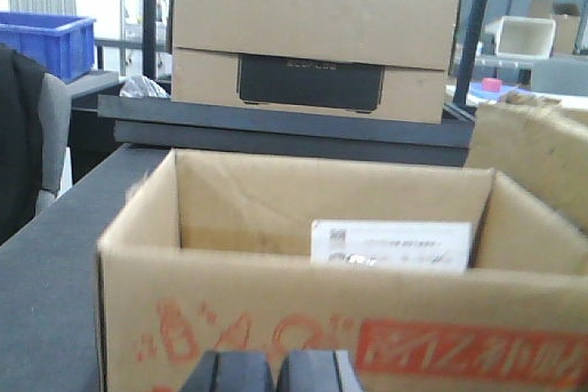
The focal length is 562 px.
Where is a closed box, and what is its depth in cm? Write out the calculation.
Position in the image: (312, 47)
Endpoints: (173, 34), (449, 55)
Span in pixels = sqrt((449 - 173)^2 + (55 - 34)^2) = 277 px
Real span ≈ 45.6 cm
Distance from the camera = focal length * real span / span in pixels = 562 * 45.6 / 277 = 92.5 cm
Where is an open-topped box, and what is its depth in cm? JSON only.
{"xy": [369, 357], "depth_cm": 21.4}
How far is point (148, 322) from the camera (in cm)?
21.1
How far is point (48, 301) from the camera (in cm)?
48.4
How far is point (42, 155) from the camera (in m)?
1.138
